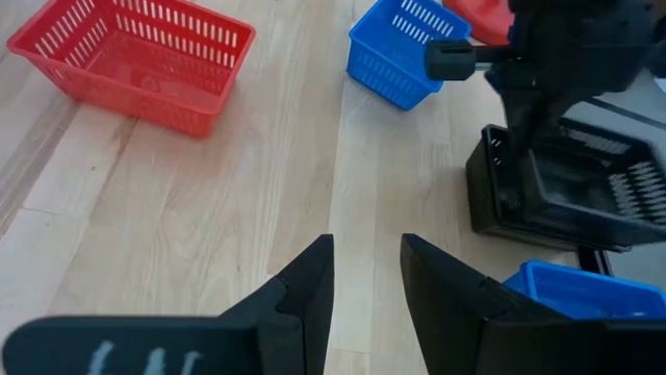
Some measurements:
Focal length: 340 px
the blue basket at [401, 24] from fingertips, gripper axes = Right: 8 cm, up: 11 cm and forward: 41 cm.
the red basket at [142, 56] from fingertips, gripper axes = Left: 20 cm, up: 6 cm and forward: 26 cm.
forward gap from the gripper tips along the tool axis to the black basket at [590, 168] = 27 cm.
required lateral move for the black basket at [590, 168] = Right.
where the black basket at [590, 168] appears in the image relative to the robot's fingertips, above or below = Above.
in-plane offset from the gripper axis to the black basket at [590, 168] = Right: 28 cm and down: 5 cm.
